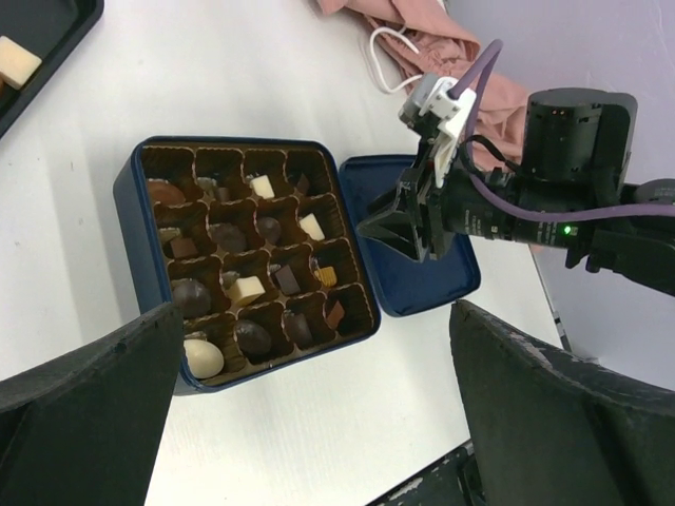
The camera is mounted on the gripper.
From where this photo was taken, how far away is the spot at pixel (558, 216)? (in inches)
13 inches
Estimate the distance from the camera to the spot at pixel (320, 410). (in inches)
16 inches
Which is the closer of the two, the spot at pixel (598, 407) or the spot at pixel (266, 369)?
the spot at pixel (598, 407)
